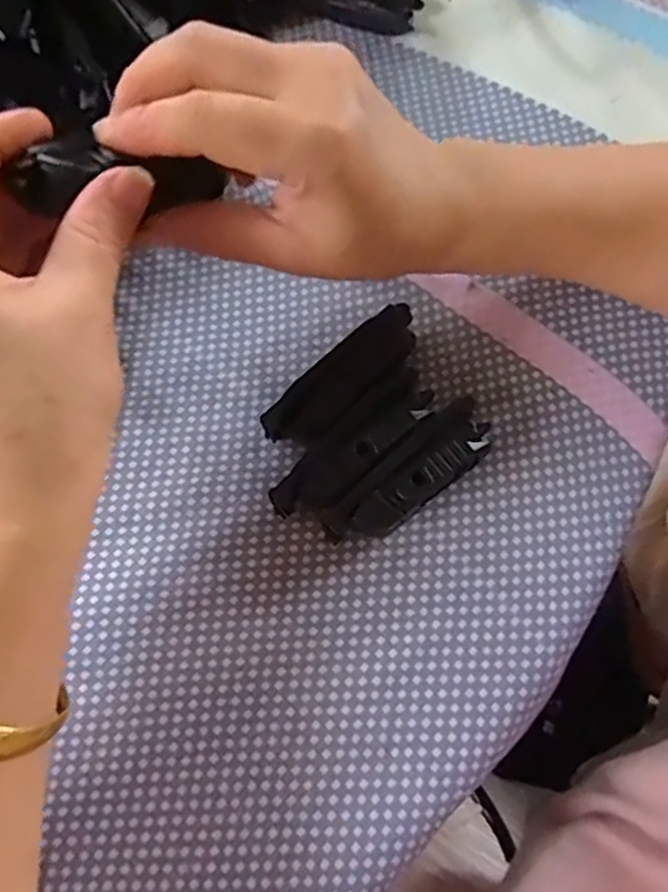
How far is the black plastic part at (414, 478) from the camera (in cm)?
28.4
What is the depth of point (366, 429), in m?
0.277
